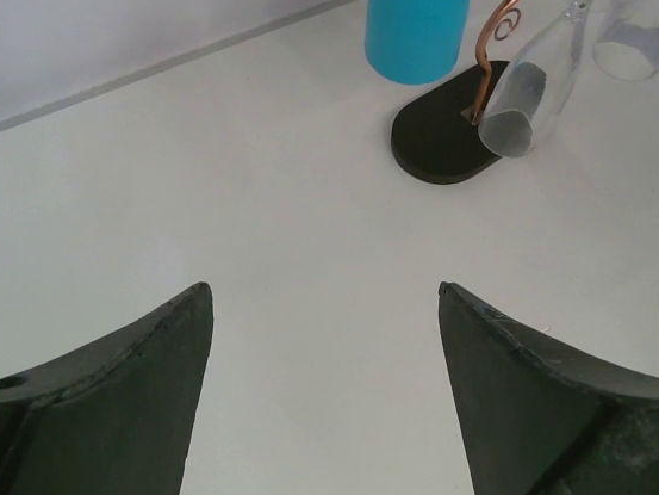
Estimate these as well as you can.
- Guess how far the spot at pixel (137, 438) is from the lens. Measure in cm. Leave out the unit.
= 9.3
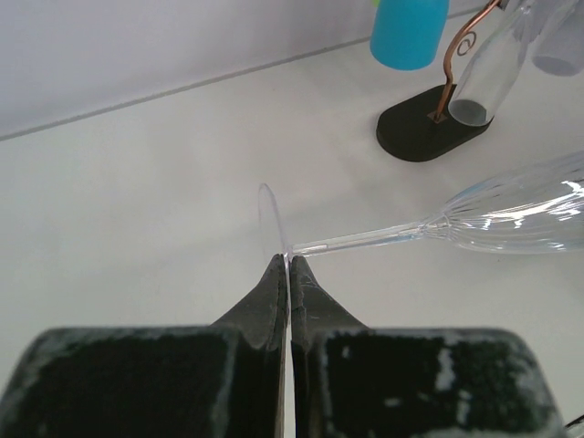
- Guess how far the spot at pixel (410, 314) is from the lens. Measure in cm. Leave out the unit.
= 43.0
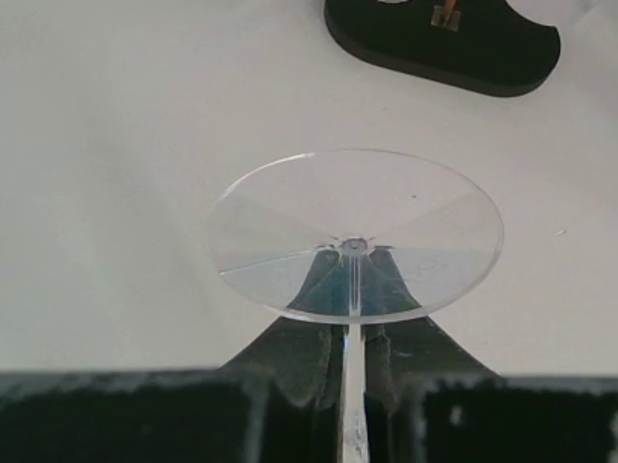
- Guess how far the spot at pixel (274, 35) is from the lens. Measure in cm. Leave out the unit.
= 51.5
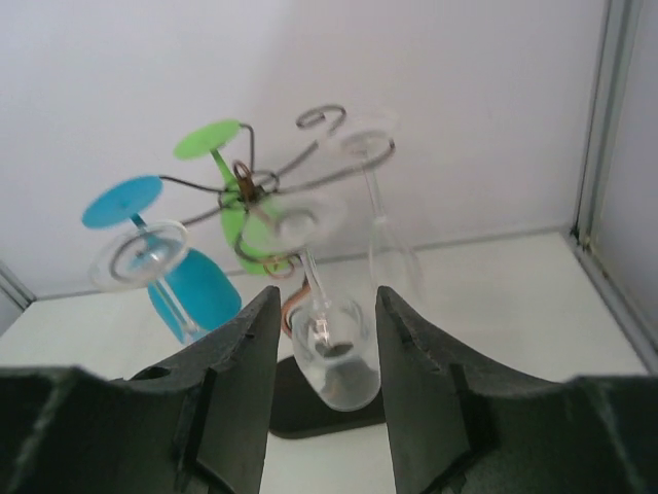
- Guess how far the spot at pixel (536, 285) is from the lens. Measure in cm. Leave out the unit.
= 60.5
